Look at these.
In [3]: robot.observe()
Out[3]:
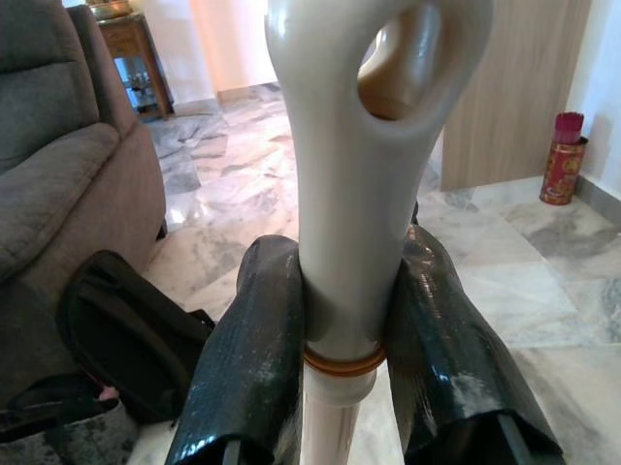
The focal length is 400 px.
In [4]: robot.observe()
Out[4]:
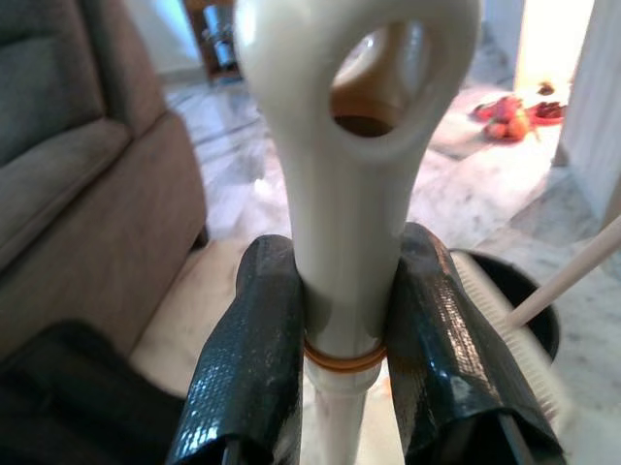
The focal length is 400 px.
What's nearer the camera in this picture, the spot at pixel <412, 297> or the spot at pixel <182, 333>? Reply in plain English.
The spot at pixel <412, 297> is nearer the lens.
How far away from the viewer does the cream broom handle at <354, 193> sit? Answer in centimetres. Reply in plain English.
Maybe 6.3 cm.
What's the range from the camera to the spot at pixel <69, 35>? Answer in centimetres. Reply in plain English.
I'd say 81.3 cm.
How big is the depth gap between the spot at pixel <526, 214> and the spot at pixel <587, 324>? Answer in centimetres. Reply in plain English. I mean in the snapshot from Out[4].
My estimate is 28.8 cm.
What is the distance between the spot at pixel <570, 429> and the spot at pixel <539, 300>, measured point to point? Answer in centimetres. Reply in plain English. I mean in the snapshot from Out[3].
Around 35.4 cm.
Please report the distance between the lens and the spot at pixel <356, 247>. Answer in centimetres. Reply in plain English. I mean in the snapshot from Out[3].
About 7.0 cm.
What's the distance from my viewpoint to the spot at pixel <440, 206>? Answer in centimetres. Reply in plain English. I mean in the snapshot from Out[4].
Close to 124.8 cm.
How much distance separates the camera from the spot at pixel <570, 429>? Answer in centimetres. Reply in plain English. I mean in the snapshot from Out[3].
About 80.7 cm from the camera.
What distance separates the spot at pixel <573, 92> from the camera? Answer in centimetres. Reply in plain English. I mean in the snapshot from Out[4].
Approximately 113.9 cm.
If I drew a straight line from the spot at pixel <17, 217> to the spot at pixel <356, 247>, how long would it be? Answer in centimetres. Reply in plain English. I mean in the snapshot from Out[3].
roughly 96.5 cm
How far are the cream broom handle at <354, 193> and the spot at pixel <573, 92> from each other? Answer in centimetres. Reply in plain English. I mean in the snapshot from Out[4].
Just about 136.2 cm.
